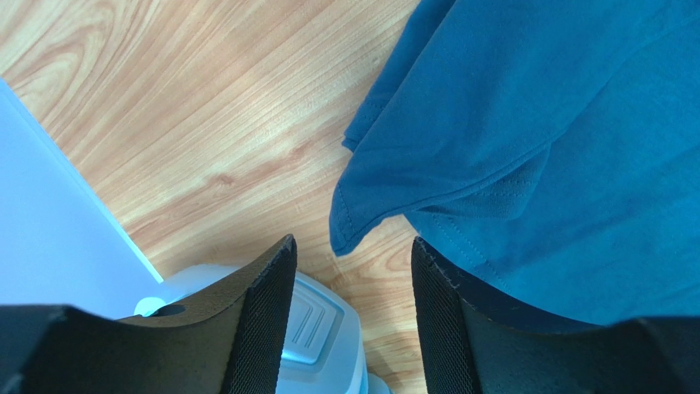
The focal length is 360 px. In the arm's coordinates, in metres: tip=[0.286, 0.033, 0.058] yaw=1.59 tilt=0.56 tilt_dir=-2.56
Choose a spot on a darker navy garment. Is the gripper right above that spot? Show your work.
Darker navy garment: pixel (523, 132)
Where the gripper would land: (357, 239)
Offset right in the image ≈ 0.061 m
Offset up in the image ≈ 0.046 m
Image right, in the arm's axes = (cos(yaw), sin(yaw)) = (cos(1.59), sin(1.59)) = (-0.019, 1.000)
Image up, in the arm's axes = (-sin(yaw), cos(yaw)) = (-1.000, -0.019)
Move = offset right * image right + offset up * image up = 0.061 * (-0.019, 1.000) + 0.046 * (-1.000, -0.019) = (-0.047, 0.060) m
Goal = tip + move = (0.286, 0.033) + (-0.047, 0.060) = (0.239, 0.093) m
Length of the move = sqrt((-0.047)^2 + 0.060^2) = 0.076 m
Lined up (within 0.02 m)? 0.076 >= 0.02, so no
